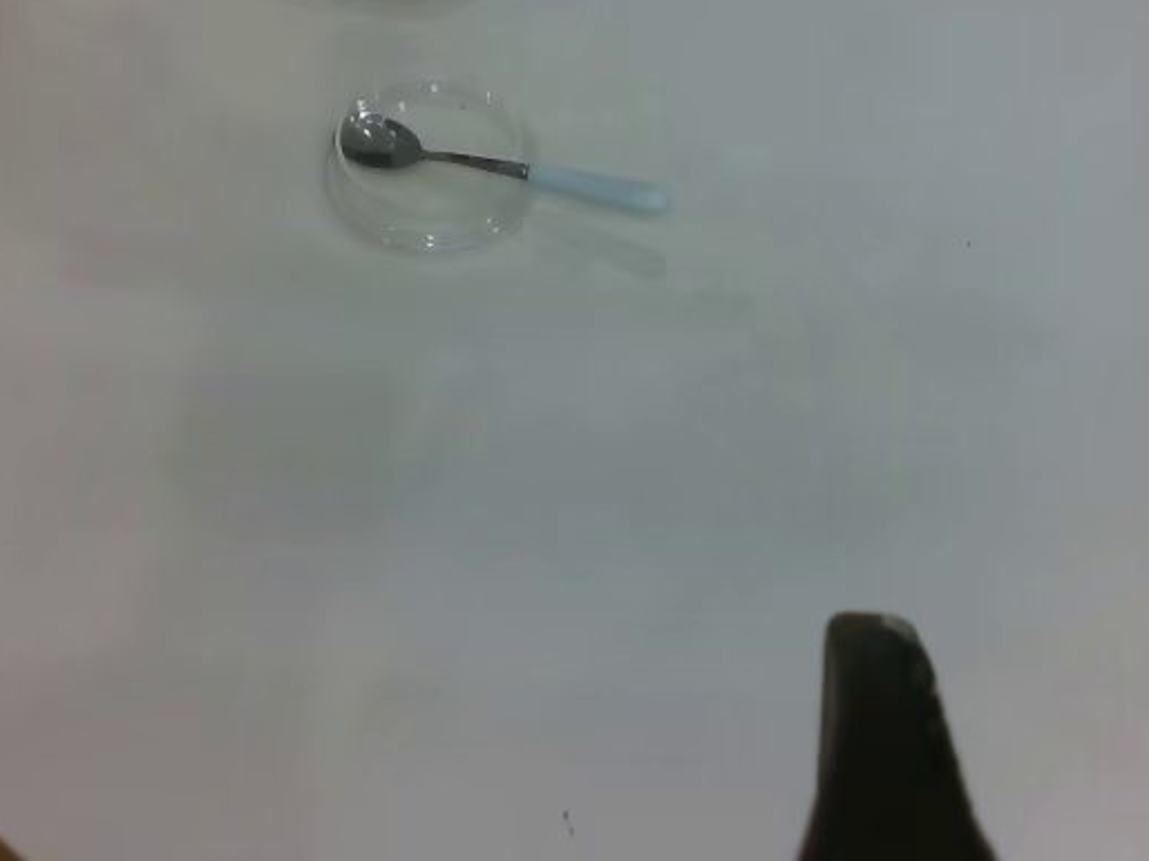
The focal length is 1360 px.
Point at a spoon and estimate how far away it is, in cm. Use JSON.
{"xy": [374, 139], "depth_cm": 55.8}
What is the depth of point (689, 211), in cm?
56.3
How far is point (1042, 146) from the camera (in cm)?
59.6
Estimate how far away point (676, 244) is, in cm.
55.4
